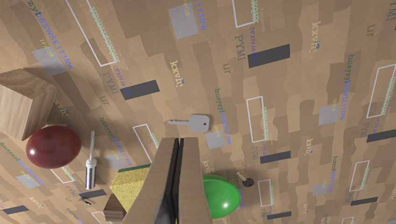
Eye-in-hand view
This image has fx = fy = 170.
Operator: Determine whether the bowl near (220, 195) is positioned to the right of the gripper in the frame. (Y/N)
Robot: Y
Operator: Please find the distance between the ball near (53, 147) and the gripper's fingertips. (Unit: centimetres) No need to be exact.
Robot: 19 cm
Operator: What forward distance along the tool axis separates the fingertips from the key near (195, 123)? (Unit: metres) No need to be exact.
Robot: 0.13 m
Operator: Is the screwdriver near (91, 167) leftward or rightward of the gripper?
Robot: left
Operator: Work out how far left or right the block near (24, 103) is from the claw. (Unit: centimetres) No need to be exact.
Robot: 17 cm to the left
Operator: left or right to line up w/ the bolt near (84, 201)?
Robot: left
